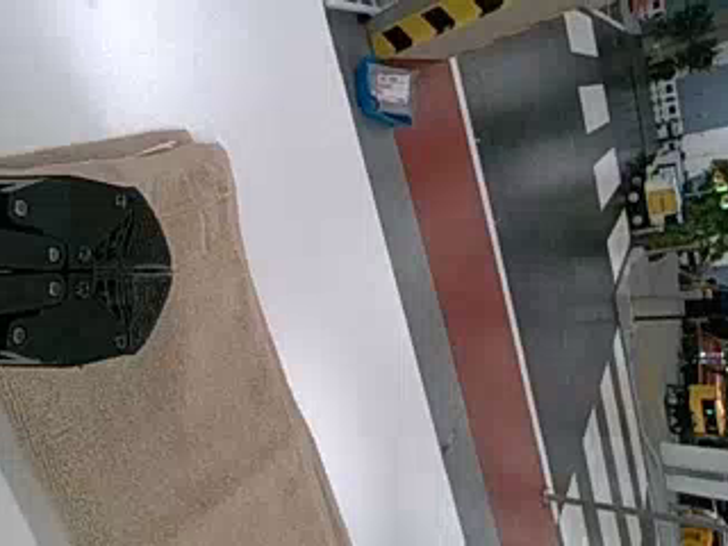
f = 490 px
Is the point at column 588, row 415 more remote from the camera than the point at column 453, row 271?
Answer:
yes
What is the Euclidean distance between the point at column 210, row 308 and the point at column 588, row 415?
Answer:
4.8 meters
Between the point at column 262, row 483 and the point at column 462, row 67, what's the distance?
Answer:
3.1 meters
How far do you reckon the point at column 644, row 344 is from the point at column 299, row 242?
Answer:
8.1 meters
